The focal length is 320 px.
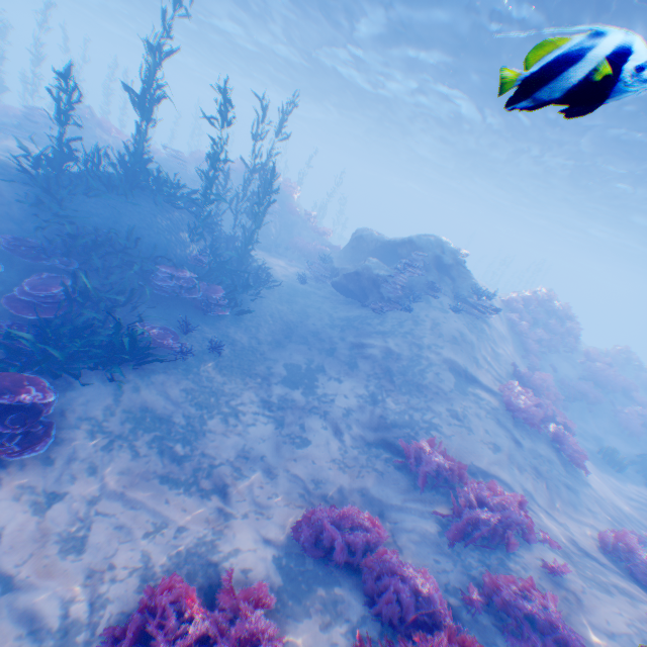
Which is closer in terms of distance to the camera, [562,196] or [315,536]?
[315,536]

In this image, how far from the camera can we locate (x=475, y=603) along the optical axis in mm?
5176

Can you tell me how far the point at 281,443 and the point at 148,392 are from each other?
11.0ft

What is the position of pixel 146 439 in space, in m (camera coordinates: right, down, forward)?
(-3.77, 2.46, 6.87)

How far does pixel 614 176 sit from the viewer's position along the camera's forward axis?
69.3ft

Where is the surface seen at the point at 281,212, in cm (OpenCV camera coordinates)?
(-290, -765, 2234)

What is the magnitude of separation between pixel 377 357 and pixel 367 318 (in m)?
2.03

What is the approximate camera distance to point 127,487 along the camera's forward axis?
241 inches

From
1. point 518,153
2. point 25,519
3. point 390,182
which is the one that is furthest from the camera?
point 390,182

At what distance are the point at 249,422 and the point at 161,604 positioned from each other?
4.14 metres

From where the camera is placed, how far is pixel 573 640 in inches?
178

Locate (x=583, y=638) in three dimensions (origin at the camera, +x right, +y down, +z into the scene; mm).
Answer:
(3913, 4734, 4863)

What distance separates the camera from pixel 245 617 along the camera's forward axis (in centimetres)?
432

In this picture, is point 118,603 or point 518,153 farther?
point 518,153

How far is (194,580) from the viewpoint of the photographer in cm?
494

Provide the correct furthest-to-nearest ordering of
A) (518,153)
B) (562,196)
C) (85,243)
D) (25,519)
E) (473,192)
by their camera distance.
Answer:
(473,192) → (562,196) → (518,153) → (85,243) → (25,519)

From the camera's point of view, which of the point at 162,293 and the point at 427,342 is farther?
the point at 427,342

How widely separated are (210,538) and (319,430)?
11.6 ft

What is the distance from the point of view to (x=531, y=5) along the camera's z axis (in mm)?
11102

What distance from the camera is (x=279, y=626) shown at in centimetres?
442

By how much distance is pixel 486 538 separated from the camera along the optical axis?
21.2 feet

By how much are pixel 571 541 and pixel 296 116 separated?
5247 centimetres

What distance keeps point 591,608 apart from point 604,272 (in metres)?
80.3
